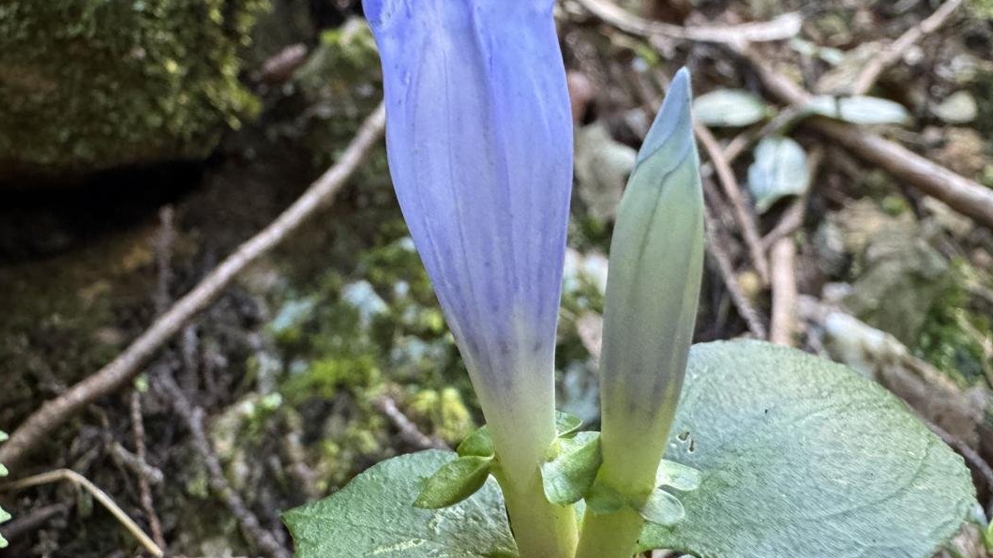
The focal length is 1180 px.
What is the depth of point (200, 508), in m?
0.142
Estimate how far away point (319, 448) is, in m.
0.148
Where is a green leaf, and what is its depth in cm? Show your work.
Pixel: (805, 469)
Edge pixels: (676, 423), (959, 524)
Apparent span = √((959 - 676)² + (524 - 423)²) = 300 px
Real span ≈ 2.6 cm
Distance from the camera = focal length × real span / apparent span = 1180 × 2.6 / 300 = 10.2 cm
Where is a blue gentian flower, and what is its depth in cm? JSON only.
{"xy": [478, 143], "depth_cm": 9.0}
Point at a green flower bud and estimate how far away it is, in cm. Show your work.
Pixel: (651, 296)
Edge pixels: (625, 490), (684, 69)
Apparent span = √((684 - 625)² + (490 - 69)²) = 425 px
Real span ≈ 3.2 cm
Distance from the camera = focal length × real span / apparent span = 1180 × 3.2 / 425 = 8.9 cm
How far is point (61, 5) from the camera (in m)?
0.150
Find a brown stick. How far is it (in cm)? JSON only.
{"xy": [190, 302], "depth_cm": 15.3}
